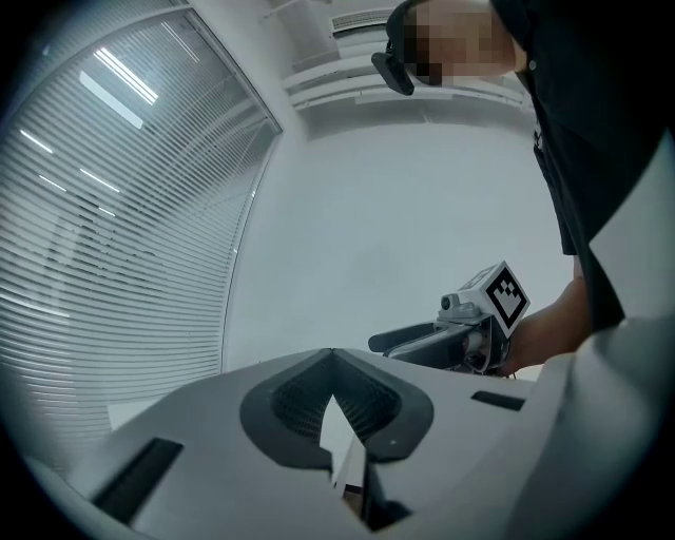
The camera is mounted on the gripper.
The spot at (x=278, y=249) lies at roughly ninety-eight centimetres from the camera.
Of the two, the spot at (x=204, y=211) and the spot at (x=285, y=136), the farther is the spot at (x=285, y=136).
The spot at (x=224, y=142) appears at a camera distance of fifty-eight centimetres.
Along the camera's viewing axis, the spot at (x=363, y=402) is seven centimetres out.
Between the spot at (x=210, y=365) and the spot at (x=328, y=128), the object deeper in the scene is the spot at (x=328, y=128).
